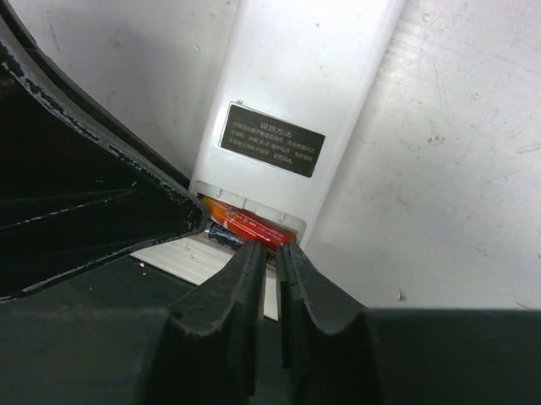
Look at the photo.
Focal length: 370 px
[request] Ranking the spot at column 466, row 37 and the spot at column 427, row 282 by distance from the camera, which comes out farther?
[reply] The spot at column 427, row 282.
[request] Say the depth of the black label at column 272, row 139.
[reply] 13.8 centimeters.
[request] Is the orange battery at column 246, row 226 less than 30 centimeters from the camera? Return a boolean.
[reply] True
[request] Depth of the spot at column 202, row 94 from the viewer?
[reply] 15.8 centimeters.
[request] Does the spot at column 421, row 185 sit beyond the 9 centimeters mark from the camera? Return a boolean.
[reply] True
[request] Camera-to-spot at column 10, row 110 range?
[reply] 8.9 centimeters.
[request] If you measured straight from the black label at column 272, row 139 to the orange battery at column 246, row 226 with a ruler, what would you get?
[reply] 3.8 centimeters.
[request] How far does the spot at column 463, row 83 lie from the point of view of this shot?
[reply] 13.6 centimeters.
